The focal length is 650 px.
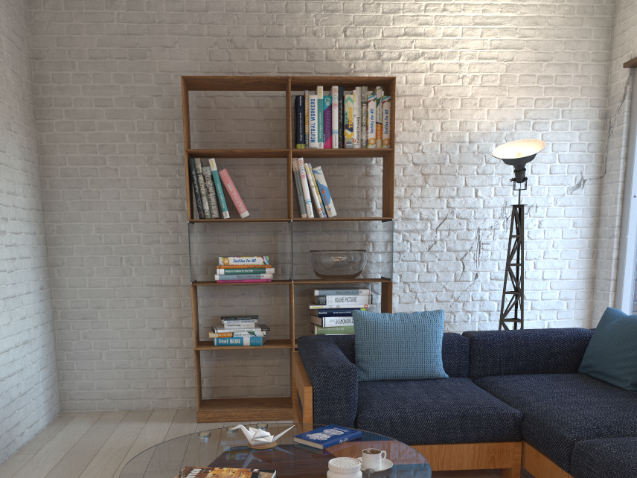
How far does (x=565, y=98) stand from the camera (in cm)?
486

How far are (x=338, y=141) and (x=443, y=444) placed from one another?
217 centimetres

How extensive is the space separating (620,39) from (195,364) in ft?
11.8

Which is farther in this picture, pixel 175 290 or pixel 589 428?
pixel 175 290

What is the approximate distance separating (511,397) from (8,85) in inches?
133

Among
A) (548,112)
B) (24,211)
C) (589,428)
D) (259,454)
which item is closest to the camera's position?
(259,454)

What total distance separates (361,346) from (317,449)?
1288mm

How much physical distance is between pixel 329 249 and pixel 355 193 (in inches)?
16.7

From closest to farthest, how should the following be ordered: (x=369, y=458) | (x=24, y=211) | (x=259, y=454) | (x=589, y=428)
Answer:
(x=369, y=458)
(x=259, y=454)
(x=589, y=428)
(x=24, y=211)

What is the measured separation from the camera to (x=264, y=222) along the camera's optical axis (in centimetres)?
466

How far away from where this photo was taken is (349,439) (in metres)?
2.44

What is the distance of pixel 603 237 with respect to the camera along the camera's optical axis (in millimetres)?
4802

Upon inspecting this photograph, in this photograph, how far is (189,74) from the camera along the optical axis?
4.62 meters

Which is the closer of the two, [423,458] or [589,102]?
[423,458]

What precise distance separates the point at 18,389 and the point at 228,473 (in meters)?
2.24

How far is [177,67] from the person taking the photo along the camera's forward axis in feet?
15.1

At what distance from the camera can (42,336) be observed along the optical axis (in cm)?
423

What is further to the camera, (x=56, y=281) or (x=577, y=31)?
(x=577, y=31)

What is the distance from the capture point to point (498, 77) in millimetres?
4821

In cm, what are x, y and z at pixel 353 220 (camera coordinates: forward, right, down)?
(461, 24, -12)

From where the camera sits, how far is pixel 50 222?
4.51 m

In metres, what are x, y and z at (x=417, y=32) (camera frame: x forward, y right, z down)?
(4.77, 0.66, -1.35)

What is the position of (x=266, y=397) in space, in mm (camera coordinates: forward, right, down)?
(4561, -378, 1132)
